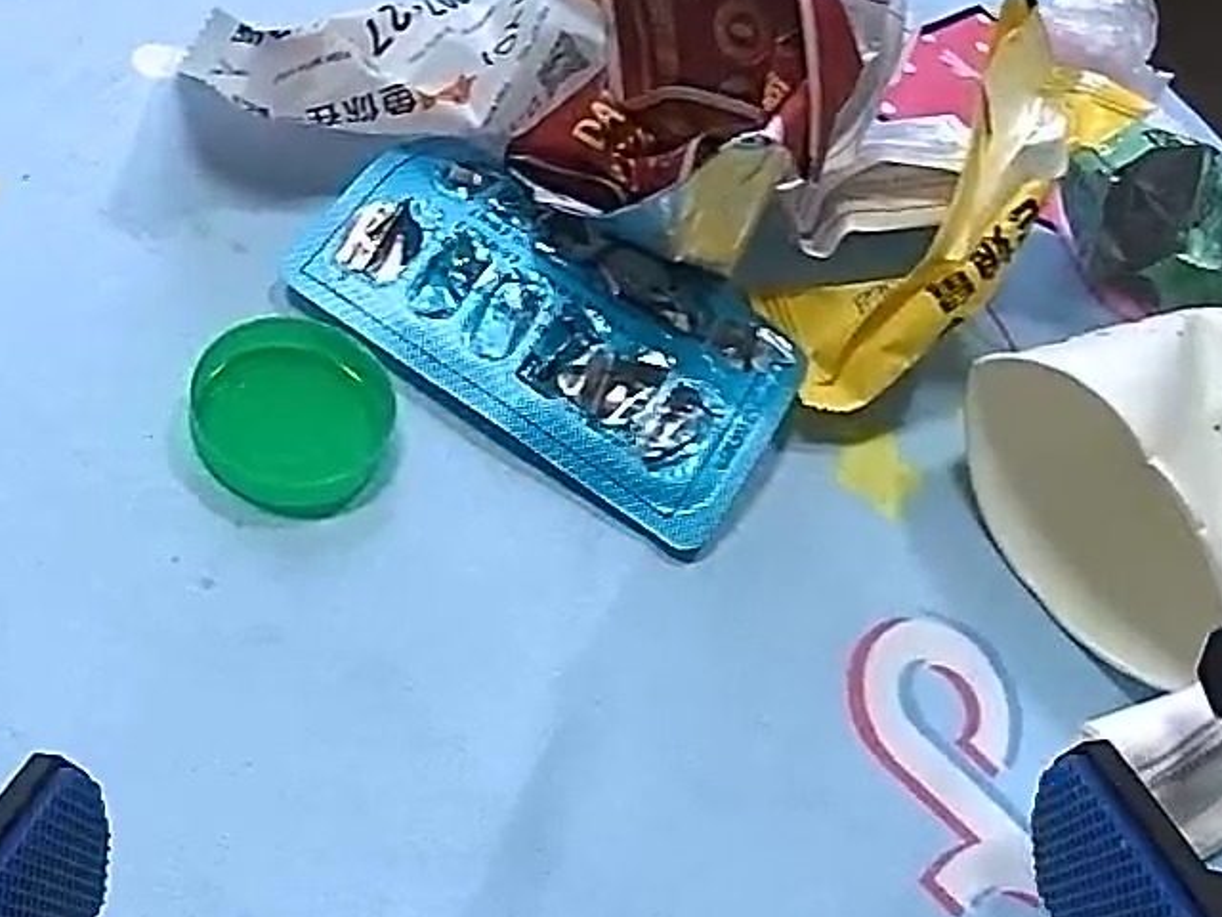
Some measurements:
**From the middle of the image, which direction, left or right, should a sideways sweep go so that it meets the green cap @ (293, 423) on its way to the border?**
left

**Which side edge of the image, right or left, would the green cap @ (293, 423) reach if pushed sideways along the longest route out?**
right

